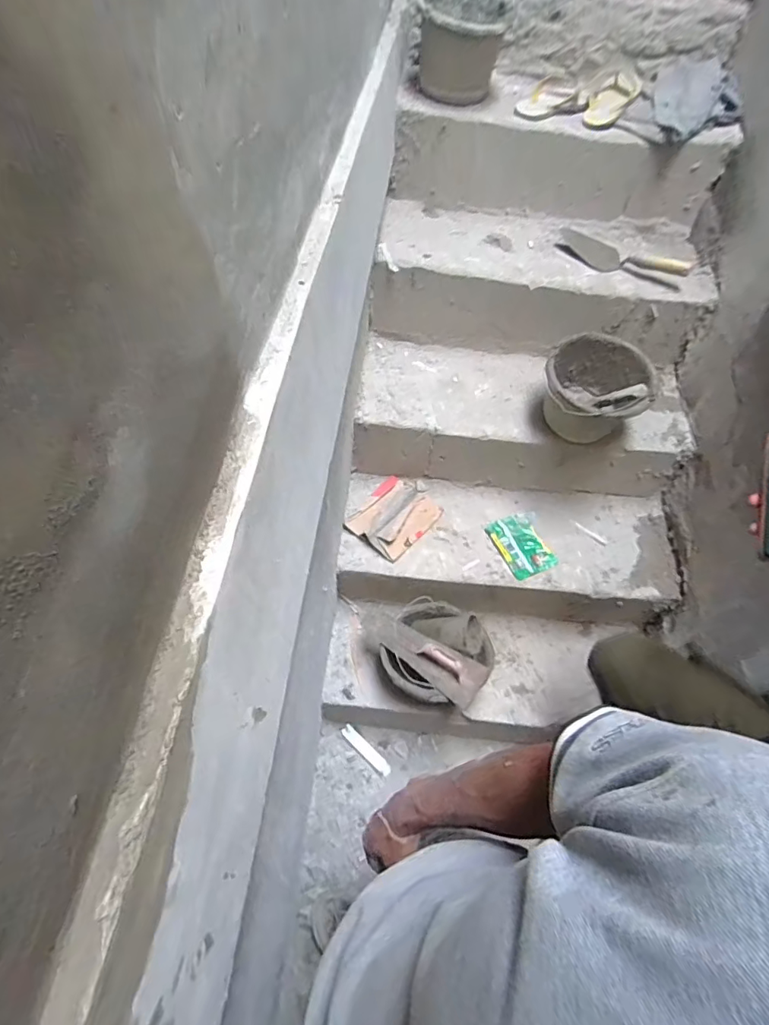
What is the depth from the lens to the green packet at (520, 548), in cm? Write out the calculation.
Opposite edges: (501, 518), (538, 574)
Real span across the line of sight ~ 16.4 cm
Apparent span = sqrt((538 - 501)**2 + (574 - 518)**2) = 67 px
Focal length ~ 500 px
Distance = focal length * real span / apparent span = 500 * 16.4 / 67 = 122.4 cm
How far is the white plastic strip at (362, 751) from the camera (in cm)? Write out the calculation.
Opposite edges: (342, 727), (389, 775)
Real span across the line of sight ~ 17.8 cm
Apparent span = sqrt((389 - 342)**2 + (775 - 727)**2) = 67 px
Distance = focal length * real span / apparent span = 500 * 17.8 / 67 = 132.8 cm
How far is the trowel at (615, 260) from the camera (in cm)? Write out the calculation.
Opposite edges: (558, 240), (686, 276)
Real span across the line of sight ~ 31.1 cm
Apparent span = sqrt((686 - 558)**2 + (276 - 240)**2) = 133 px
Distance = focal length * real span / apparent span = 500 * 31.1 / 133 = 116.9 cm
